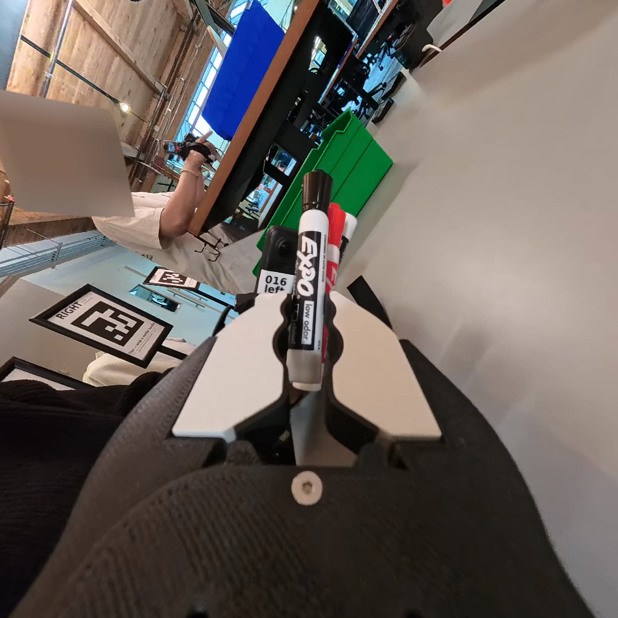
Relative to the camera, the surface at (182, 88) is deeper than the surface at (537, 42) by 465cm.
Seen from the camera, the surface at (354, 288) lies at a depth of 28cm.
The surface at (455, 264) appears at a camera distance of 20cm.
